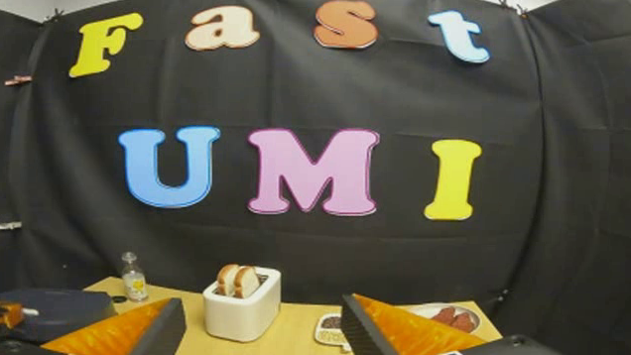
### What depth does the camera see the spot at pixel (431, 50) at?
approximately 772 millimeters

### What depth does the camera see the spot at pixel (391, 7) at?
approximately 751 millimeters

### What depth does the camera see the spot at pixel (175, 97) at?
approximately 783 millimeters

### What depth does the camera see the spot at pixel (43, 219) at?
approximately 690 millimeters

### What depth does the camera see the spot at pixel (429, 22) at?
approximately 755 millimeters

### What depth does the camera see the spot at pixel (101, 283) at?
approximately 783 millimeters

